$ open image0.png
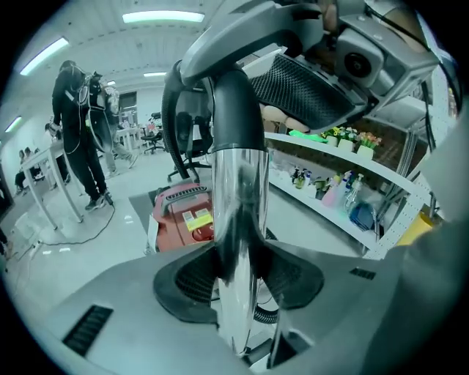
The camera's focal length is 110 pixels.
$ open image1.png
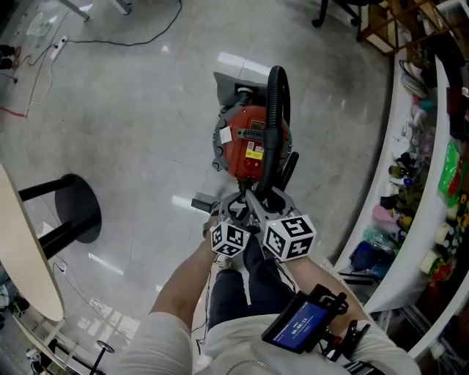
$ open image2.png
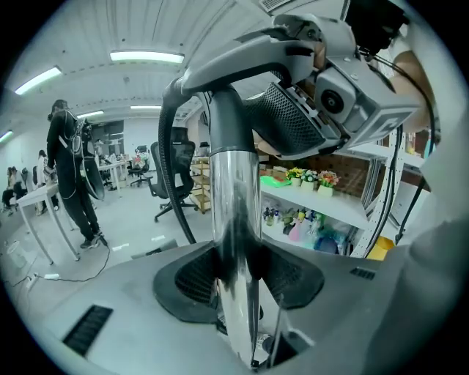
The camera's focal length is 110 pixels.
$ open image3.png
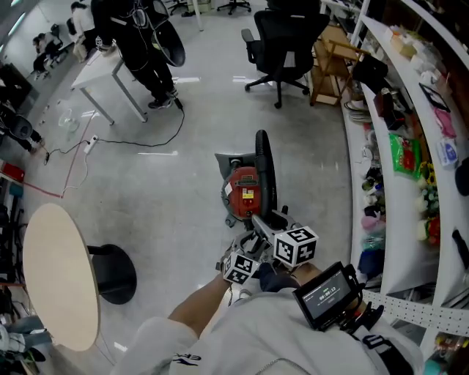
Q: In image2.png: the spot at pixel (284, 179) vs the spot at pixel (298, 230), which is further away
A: Out of the spot at pixel (284, 179) and the spot at pixel (298, 230), the one further from the camera is the spot at pixel (284, 179).
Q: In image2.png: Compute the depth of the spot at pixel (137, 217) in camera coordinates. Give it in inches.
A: The spot at pixel (137, 217) appears at a camera distance of 50.2 inches.
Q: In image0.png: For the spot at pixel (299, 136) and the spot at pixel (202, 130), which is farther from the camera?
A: Of the pair the spot at pixel (299, 136) and the spot at pixel (202, 130), the one farther out is the spot at pixel (202, 130).
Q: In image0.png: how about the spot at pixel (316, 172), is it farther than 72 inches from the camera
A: nope
